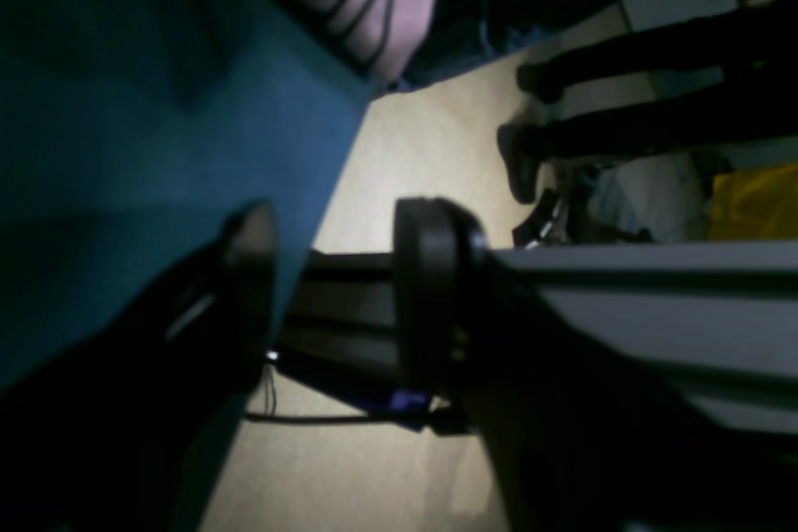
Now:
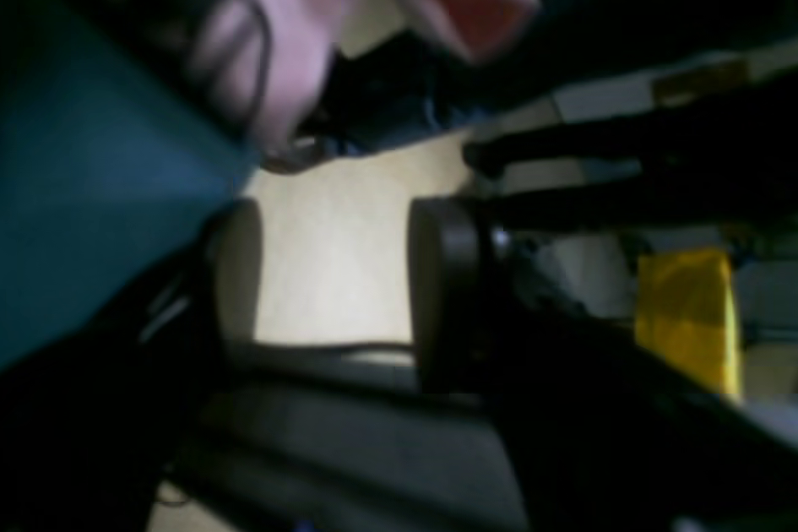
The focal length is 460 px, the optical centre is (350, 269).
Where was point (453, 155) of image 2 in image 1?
[508, 80]
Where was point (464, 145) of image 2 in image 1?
[520, 68]
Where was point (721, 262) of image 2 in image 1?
out of view
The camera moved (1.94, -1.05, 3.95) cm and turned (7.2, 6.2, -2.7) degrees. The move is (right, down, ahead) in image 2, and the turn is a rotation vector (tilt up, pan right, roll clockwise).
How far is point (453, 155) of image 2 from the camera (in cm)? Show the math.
Same point in image 1: (508, 80)
Lens distortion: small
Without the rotation = (508, 80) rotated by (-7.2, -6.2, 2.7) degrees = (456, 155)
Shift in x = 456 - 453 = 3 px, too small to triangulate
Depth by eye ≈ 175.1 cm
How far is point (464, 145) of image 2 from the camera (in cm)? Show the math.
Same point in image 1: (520, 68)
Lens distortion: small
Without the rotation = (520, 68) rotated by (-7.2, -6.2, 2.7) degrees = (467, 145)
Shift in x = 467 - 464 = 3 px, too small to triangulate
Depth by eye ≈ 181.8 cm
